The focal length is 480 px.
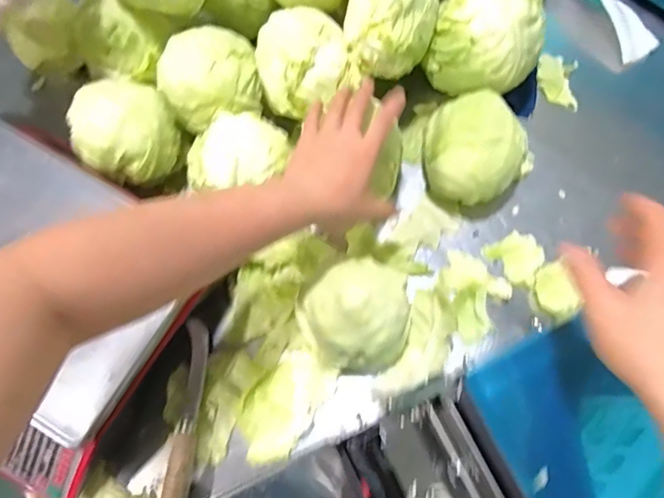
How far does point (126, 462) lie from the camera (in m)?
0.510

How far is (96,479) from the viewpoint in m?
0.500

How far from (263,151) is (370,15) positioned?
0.173 meters

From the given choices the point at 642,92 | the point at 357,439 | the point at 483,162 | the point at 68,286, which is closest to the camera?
the point at 68,286

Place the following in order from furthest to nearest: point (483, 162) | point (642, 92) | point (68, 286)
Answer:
1. point (642, 92)
2. point (483, 162)
3. point (68, 286)

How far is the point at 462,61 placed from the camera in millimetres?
526

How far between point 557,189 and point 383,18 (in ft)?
0.946

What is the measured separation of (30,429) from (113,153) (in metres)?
0.290

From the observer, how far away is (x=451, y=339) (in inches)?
20.03

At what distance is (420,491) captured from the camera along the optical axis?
1.109ft

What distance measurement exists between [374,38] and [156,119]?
0.244 m

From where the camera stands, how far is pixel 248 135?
1.703 ft

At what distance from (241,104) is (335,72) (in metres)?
0.110

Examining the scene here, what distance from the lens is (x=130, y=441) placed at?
51.2 centimetres

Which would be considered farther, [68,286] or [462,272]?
[462,272]

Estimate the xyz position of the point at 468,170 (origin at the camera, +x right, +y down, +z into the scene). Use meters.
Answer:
(0.146, -0.082, 0.512)

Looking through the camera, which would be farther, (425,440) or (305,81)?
(305,81)

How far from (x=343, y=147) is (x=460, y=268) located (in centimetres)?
21.0

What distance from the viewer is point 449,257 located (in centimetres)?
55.9

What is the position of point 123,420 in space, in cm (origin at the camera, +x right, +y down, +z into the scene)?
(-22.3, 18.6, 50.6)

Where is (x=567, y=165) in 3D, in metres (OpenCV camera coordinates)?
(0.295, -0.103, 0.595)

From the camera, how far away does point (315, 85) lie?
54.3 cm

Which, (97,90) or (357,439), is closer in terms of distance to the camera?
(357,439)
